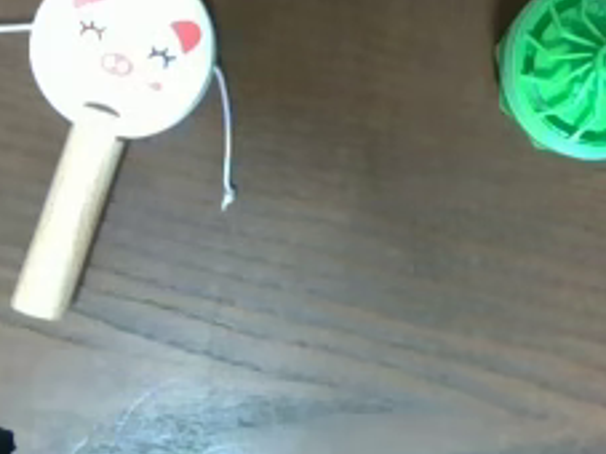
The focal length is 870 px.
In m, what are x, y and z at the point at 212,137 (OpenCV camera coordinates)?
(-0.026, -0.026, 0.259)

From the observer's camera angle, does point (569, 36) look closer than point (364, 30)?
Yes

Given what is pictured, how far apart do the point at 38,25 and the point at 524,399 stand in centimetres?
17.8

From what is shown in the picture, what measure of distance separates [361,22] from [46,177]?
0.333 feet

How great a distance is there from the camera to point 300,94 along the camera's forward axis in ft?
0.845

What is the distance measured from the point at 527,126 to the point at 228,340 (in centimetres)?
10.7

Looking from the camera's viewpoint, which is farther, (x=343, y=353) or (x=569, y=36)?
(x=343, y=353)

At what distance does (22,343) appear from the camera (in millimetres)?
264

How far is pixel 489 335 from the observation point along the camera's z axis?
263 mm

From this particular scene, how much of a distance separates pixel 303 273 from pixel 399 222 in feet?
0.106

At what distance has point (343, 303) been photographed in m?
0.262

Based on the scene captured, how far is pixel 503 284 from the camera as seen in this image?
261 millimetres

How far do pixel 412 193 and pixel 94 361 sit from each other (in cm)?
10.4

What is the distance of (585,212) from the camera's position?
260mm

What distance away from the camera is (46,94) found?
0.248 m

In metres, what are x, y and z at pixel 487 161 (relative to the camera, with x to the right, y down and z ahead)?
(0.056, -0.020, 0.259)

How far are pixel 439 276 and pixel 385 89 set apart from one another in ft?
0.192

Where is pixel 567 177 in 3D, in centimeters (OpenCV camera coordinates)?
(8.2, -1.5, 25.9)

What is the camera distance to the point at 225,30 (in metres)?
0.256

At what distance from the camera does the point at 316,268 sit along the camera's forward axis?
0.262m

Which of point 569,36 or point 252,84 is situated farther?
point 252,84
